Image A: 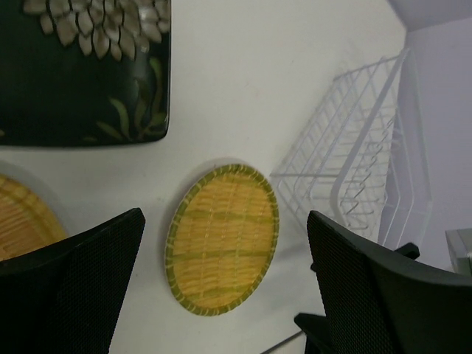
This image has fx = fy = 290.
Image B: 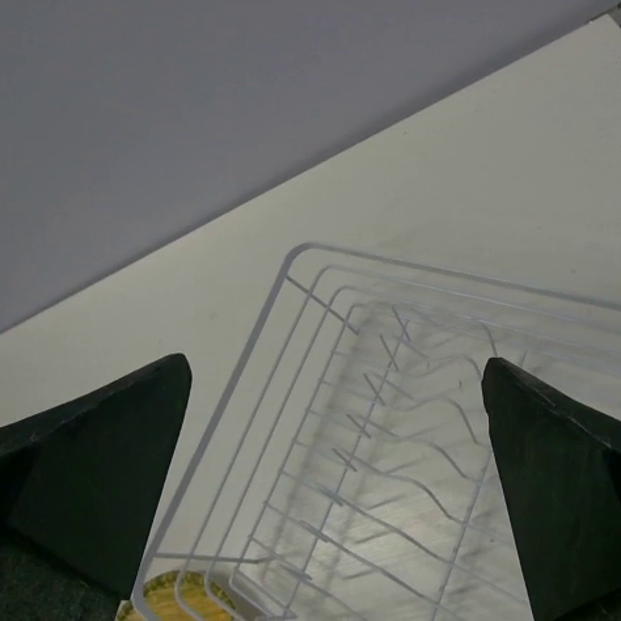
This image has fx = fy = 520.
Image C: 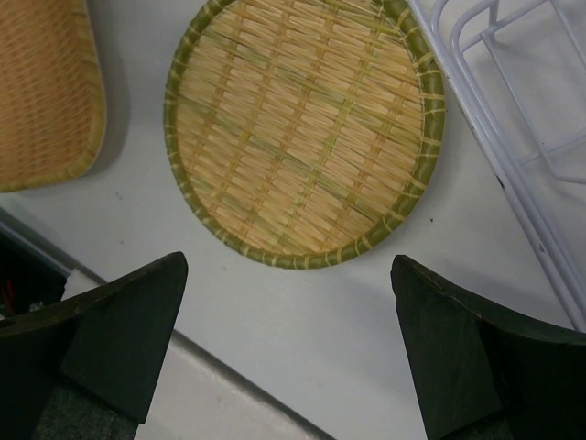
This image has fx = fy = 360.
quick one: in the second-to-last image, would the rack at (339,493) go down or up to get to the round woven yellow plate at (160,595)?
down
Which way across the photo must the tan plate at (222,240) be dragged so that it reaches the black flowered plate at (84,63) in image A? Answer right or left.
left
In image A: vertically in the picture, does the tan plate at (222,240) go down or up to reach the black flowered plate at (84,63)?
up
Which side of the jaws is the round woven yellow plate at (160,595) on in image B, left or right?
left
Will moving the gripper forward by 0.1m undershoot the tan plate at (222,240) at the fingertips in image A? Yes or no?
No.
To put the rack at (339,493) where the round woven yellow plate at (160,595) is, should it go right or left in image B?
left
